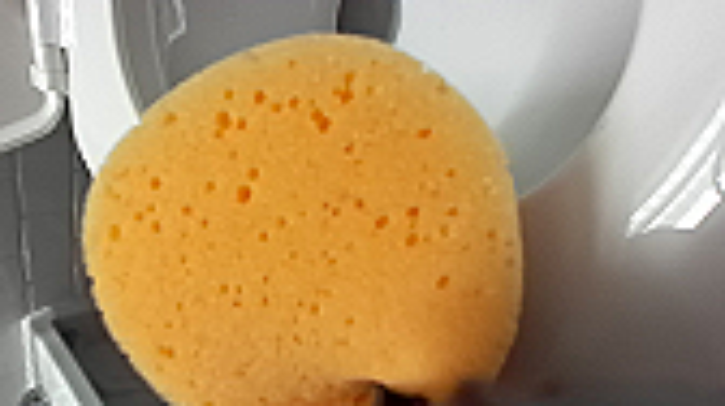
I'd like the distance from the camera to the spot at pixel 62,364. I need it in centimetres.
About 72.9 cm.
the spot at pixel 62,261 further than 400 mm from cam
Yes.
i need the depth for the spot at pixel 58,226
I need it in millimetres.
About 701 mm.
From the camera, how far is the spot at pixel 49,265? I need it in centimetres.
About 72.6 cm.
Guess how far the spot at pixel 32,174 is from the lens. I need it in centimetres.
About 62.4 cm.
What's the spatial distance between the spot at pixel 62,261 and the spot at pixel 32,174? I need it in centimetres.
About 20.4 cm.
